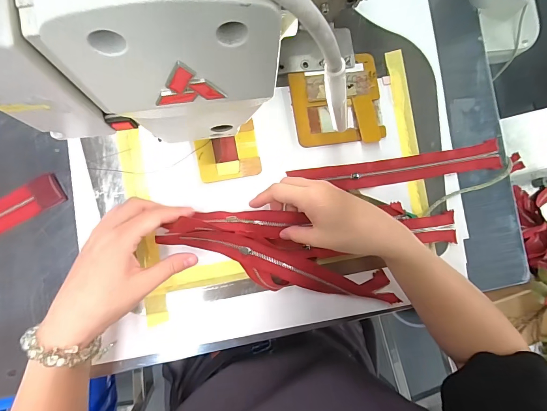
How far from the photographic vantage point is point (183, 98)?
0.17 metres

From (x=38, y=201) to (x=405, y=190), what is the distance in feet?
1.39

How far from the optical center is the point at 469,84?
426 mm

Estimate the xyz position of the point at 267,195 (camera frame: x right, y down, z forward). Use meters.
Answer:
(-0.006, -0.011, 0.327)

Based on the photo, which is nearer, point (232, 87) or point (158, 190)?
point (232, 87)

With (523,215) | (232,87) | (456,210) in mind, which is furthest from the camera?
(523,215)

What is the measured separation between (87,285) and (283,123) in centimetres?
26.5

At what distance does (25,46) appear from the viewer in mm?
131

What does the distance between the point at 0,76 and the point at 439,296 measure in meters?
0.36

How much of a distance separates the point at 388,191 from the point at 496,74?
1.505 feet

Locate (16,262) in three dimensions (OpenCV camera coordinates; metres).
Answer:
(-0.271, 0.060, 0.331)

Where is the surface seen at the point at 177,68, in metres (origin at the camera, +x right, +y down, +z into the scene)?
(-0.045, -0.065, 0.148)

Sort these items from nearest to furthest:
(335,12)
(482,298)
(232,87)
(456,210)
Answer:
(232,87)
(482,298)
(335,12)
(456,210)

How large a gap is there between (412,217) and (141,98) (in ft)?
1.11

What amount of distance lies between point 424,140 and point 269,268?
261 mm

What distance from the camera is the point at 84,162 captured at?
1.135 ft

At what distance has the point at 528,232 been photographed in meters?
0.67

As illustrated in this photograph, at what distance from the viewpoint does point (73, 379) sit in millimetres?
256

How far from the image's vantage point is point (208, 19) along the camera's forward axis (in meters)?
0.12

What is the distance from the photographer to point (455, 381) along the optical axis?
327mm

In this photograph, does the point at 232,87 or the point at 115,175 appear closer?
the point at 232,87

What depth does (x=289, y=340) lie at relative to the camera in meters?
0.42
